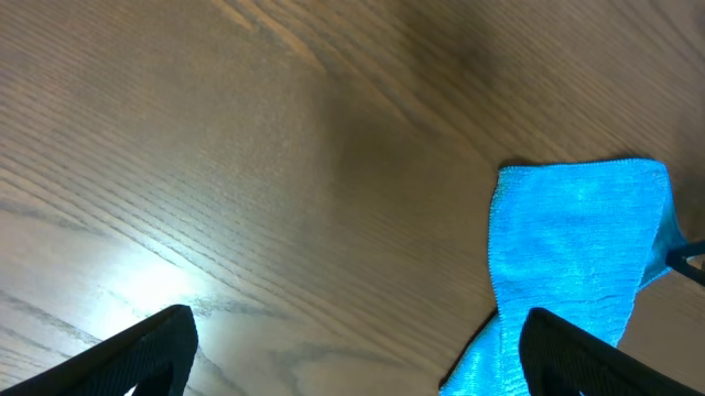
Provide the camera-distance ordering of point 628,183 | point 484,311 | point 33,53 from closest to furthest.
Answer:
point 33,53, point 484,311, point 628,183

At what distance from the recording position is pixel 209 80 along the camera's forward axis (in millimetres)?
261

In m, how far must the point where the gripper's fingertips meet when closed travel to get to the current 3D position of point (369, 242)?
0.20

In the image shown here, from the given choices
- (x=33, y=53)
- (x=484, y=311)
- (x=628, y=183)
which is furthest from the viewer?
(x=628, y=183)

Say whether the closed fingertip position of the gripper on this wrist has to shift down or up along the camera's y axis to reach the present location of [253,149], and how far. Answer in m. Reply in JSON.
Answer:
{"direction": "up", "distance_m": 0.071}

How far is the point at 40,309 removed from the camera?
245mm

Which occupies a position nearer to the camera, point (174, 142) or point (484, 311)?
point (174, 142)

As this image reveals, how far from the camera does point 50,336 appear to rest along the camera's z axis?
9.71 inches

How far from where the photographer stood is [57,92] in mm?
242

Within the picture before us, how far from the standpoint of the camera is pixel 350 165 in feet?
0.94

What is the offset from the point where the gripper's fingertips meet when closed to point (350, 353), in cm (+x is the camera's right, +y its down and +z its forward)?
(-0.3, 9.3, 19.6)

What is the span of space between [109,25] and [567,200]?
39.5 cm

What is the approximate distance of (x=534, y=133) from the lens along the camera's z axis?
318 mm

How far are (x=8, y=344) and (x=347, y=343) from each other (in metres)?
0.24

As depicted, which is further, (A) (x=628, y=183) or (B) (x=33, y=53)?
(A) (x=628, y=183)

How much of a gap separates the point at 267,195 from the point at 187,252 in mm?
71

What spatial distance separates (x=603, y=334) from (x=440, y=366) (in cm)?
16.8

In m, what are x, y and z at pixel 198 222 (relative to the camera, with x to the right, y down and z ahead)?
(-0.116, 0.018, 0.263)

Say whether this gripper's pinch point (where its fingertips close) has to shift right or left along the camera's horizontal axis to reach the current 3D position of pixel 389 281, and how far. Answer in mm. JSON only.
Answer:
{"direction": "right", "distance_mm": 29}

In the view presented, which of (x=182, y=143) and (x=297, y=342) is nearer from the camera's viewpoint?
(x=182, y=143)

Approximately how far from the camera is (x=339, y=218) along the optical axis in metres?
0.28

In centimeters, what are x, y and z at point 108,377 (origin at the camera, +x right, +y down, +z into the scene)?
(-4.5, 3.3, 6.4)

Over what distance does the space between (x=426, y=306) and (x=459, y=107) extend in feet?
0.56

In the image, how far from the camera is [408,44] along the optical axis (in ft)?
0.96

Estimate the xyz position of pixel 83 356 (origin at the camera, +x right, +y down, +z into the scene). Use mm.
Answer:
(-50, 29, 65)

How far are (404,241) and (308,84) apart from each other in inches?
5.79

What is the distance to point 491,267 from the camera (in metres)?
0.31
